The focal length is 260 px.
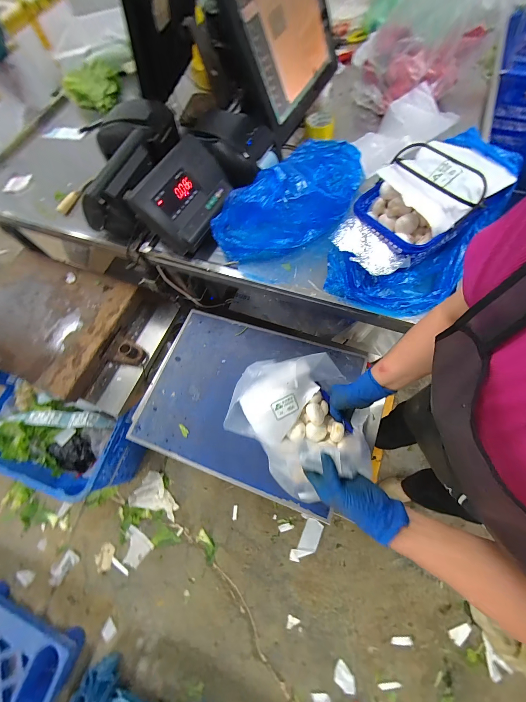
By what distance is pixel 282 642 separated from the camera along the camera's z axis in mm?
1008

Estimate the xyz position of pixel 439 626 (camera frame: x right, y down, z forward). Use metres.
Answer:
(0.660, 1.029, 0.959)

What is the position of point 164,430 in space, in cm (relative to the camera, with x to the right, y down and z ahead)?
(-28.2, 22.7, 73.7)

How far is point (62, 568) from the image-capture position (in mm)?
1158

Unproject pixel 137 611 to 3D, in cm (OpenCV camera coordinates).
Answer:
(-52.0, 107.9, 106.6)

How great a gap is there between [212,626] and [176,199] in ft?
5.04

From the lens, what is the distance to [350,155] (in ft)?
2.29

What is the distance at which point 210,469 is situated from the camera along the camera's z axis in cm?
68.0

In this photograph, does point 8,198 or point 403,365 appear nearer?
point 403,365

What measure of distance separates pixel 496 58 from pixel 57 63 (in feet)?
6.95

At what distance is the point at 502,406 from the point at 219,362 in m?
0.68

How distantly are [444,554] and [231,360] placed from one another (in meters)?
0.63

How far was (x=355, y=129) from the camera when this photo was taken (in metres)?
0.87

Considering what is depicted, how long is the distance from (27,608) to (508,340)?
186.5cm

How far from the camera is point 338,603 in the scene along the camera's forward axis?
1021 millimetres

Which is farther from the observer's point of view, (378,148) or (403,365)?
(378,148)

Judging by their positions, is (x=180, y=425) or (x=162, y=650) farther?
(x=162, y=650)

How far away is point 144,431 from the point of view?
2.449 ft

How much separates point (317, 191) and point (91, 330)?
830mm

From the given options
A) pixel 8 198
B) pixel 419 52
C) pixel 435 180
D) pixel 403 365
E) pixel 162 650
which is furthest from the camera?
pixel 162 650

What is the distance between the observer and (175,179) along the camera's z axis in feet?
2.07

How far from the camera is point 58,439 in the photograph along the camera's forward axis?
1090mm

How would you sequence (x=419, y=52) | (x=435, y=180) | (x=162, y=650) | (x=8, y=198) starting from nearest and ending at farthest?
(x=435, y=180) → (x=419, y=52) → (x=8, y=198) → (x=162, y=650)
